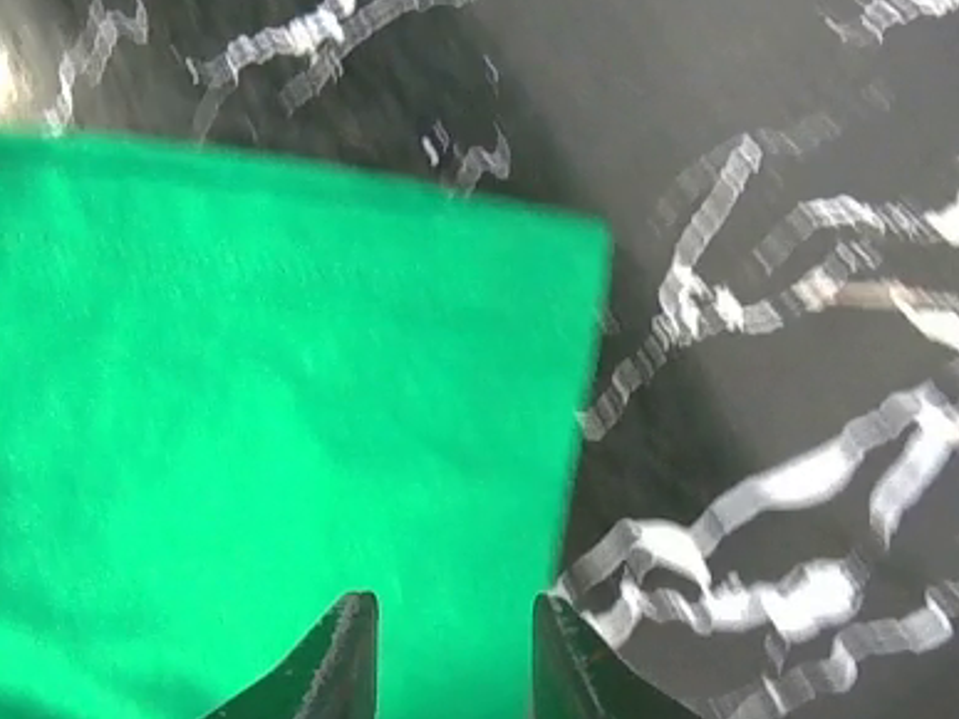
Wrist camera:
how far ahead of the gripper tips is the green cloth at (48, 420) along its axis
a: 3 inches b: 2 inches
b
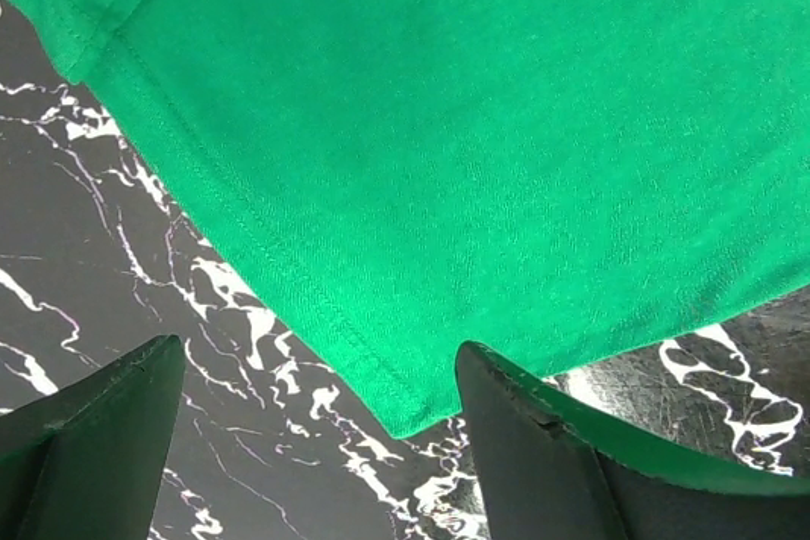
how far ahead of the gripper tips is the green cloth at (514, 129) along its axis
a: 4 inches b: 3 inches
b
